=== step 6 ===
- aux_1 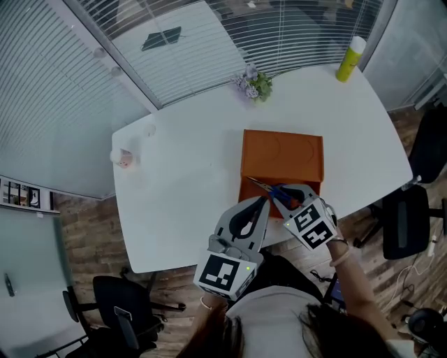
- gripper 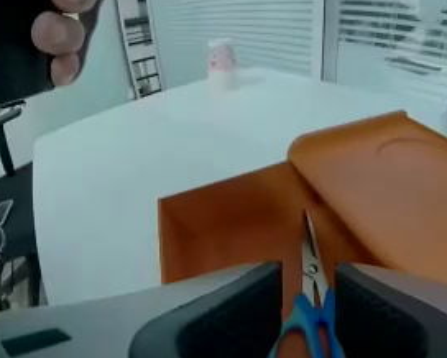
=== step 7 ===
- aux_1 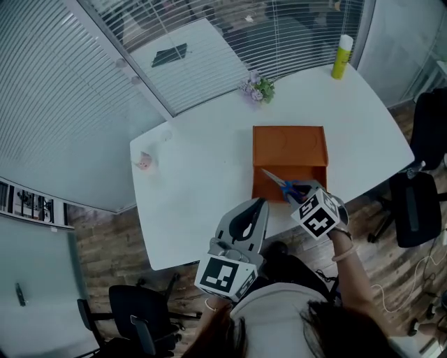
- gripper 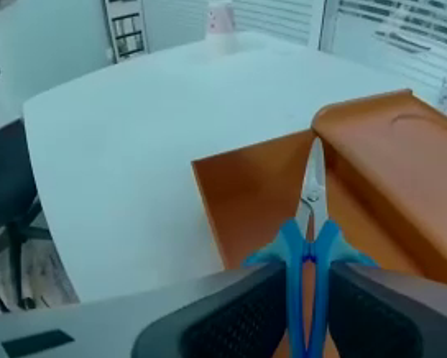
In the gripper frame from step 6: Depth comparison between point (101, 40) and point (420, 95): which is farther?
Point (101, 40).

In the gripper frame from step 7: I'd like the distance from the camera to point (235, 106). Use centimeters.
Approx. 35.7 centimeters.

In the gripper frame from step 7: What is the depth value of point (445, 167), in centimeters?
Approx. 14.8 centimeters.

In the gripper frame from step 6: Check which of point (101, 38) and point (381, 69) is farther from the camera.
Point (101, 38).

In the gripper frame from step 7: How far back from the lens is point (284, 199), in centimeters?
Approx. 22.4 centimeters.

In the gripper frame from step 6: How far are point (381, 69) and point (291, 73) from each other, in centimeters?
Approx. 24.8 centimeters.

